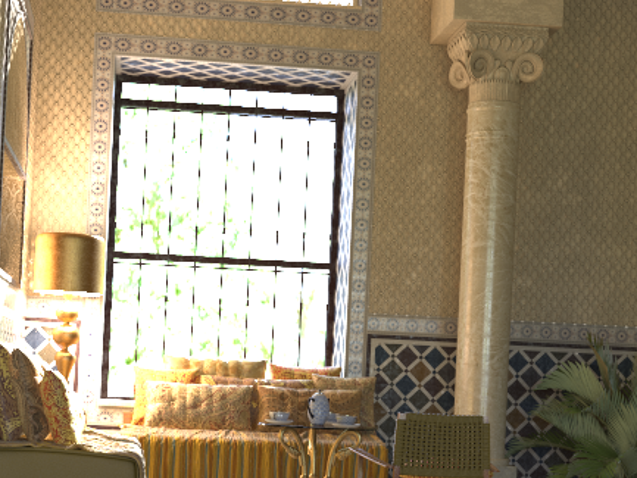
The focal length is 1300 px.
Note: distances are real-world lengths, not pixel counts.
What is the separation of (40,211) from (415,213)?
431cm

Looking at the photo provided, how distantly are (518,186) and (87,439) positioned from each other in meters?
6.65

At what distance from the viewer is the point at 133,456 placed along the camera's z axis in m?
10.0

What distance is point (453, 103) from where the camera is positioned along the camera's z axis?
15.5 m

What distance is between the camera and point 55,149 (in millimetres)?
14793

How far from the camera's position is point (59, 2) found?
15.0 m

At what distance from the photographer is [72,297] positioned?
14.7 m

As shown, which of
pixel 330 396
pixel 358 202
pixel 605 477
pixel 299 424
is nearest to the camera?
pixel 299 424

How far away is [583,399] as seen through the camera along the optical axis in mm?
14597

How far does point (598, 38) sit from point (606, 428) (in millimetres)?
4691

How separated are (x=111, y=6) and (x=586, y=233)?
611 centimetres

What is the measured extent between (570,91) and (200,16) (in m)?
4.41

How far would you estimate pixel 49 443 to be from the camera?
1008 cm

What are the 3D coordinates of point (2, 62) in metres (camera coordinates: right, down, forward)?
(-2.67, -1.48, 11.05)

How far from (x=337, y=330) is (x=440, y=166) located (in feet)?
7.47

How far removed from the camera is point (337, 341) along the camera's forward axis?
616 inches

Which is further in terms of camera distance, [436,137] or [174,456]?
[436,137]

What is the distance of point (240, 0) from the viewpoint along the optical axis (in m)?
15.3

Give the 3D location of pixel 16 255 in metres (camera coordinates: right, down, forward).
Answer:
(-3.14, 0.17, 13.47)

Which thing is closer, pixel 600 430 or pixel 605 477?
pixel 605 477

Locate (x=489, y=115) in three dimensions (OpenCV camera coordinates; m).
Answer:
(1.86, -1.34, 14.62)

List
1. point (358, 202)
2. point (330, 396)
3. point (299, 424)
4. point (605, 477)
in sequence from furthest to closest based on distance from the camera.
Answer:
point (358, 202) > point (330, 396) > point (605, 477) > point (299, 424)
